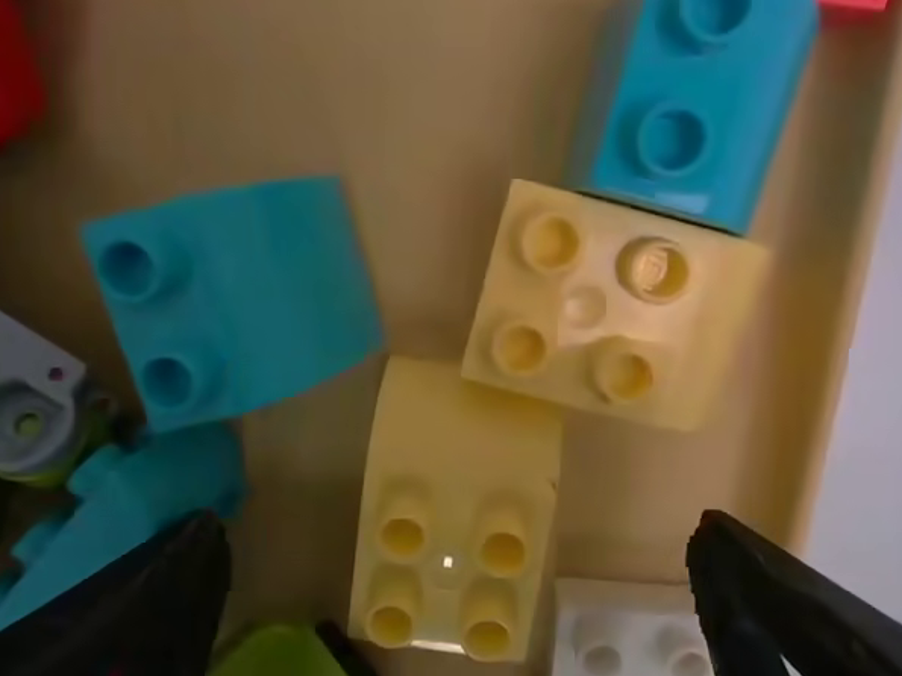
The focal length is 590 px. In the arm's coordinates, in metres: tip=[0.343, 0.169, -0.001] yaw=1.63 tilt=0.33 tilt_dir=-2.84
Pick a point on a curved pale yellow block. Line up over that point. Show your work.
Curved pale yellow block: at (460, 508)
Where the gripper would land: (455, 528)
Error right in the image ≈ 0.000 m
Error up in the image ≈ 0.004 m
Image right, in the arm's axes = (cos(yaw), sin(yaw)) = (cos(1.63), sin(1.63)) = (-0.059, 0.998)
Image up, in the arm's axes = (-sin(yaw), cos(yaw)) = (-0.998, -0.059)
Move = error right · image right + error up · image up = 0.000 · (-0.059, 0.998) + 0.004 · (-0.998, -0.059) = (-0.004, 0.000) m
New position = tip + move = (0.343, 0.169) + (-0.004, 0.000) = (0.339, 0.169) m
Length of the move = √((-0.004)² + 0.000²) = 0.004 m
Lined up before the move (within 0.02 m)? 0.004 < 0.02, so yes
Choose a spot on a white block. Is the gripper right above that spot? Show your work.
White block: at (626, 634)
Where the gripper would land: (455, 528)
Error right in the image ≈ 0.032 m
Error up in the image ≈ -0.025 m
Image right, in the arm's axes = (cos(yaw), sin(yaw)) = (cos(1.63), sin(1.63)) = (-0.059, 0.998)
Image up, in the arm's axes = (-sin(yaw), cos(yaw)) = (-0.998, -0.059)
Move = error right · image right + error up · image up = 0.032 · (-0.059, 0.998) + (-0.025) · (-0.998, -0.059) = (0.023, 0.033) m
New position = tip + move = (0.343, 0.169) + (0.023, 0.033) = (0.366, 0.202) m
Length of the move = √(0.023² + 0.033²) = 0.040 m
Lined up (within 0.02 m)? 0.040 ≥ 0.02, so no
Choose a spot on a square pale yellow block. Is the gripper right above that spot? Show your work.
Square pale yellow block: at (596, 302)
Where the gripper would land: (455, 528)
Error right in the image ≈ 0.021 m
Error up in the image ≈ 0.039 m
Image right, in the arm's axes = (cos(yaw), sin(yaw)) = (cos(1.63), sin(1.63)) = (-0.059, 0.998)
Image up, in the arm's axes = (-sin(yaw), cos(yaw)) = (-0.998, -0.059)
Move = error right · image right + error up · image up = 0.021 · (-0.059, 0.998) + 0.039 · (-0.998, -0.059) = (-0.040, 0.019) m
New position = tip + move = (0.343, 0.169) + (-0.040, 0.019) = (0.303, 0.188) m
Length of the move = √((-0.040)² + 0.019²) = 0.044 m
Lined up (within 0.02 m)? 0.044 ≥ 0.02, so no
